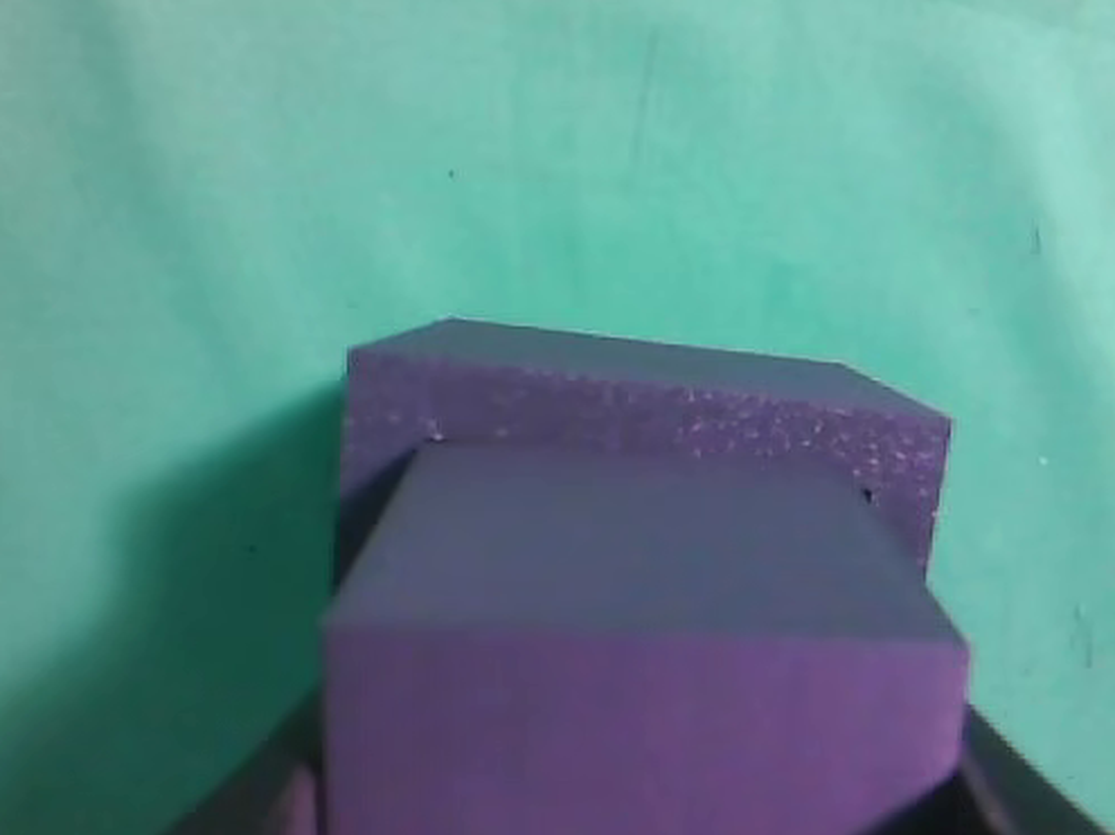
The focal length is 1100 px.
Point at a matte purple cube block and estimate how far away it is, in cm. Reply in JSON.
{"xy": [636, 685], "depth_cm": 9.2}
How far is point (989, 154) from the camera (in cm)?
22.0
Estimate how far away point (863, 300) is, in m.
0.225
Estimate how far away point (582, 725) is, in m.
0.092
